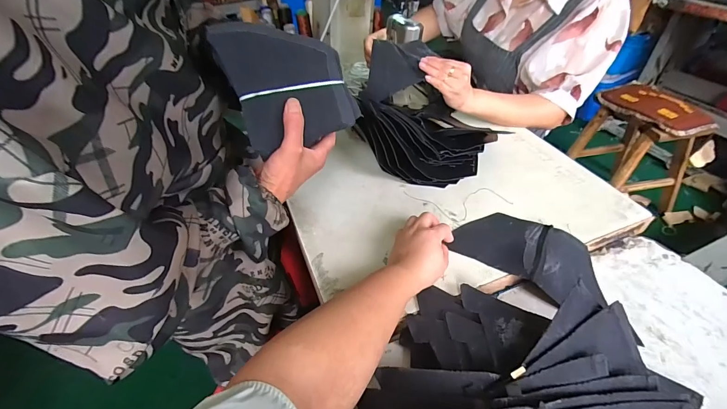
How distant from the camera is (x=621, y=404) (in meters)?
0.31

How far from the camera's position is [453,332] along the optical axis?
407mm

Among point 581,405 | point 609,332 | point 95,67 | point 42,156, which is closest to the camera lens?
point 42,156

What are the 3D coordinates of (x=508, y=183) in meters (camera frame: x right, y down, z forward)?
(0.266, -0.039, 0.630)

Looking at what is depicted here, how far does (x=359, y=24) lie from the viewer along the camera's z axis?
1015 mm

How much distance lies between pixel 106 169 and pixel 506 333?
0.42m

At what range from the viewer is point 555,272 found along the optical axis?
47.8 cm

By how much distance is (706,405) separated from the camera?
37.6 cm

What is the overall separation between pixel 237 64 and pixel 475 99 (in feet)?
1.73

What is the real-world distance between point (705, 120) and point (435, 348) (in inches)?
66.36

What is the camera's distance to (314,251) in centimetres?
52.6

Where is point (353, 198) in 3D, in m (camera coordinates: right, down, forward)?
(-0.017, -0.011, 0.625)

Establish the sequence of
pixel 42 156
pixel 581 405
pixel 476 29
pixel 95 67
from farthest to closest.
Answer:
pixel 476 29
pixel 581 405
pixel 95 67
pixel 42 156

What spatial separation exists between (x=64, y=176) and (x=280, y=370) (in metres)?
0.19

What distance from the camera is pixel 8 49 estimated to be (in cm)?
19.2

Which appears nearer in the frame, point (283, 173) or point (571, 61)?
point (283, 173)

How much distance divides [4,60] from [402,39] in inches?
27.99

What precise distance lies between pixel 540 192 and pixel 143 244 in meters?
0.60

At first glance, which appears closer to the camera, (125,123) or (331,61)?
(125,123)

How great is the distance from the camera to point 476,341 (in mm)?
396

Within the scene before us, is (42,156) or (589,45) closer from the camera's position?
(42,156)

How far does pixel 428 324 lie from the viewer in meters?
0.42

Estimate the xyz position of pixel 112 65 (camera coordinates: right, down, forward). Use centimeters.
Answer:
(-19.5, -10.8, 26.7)
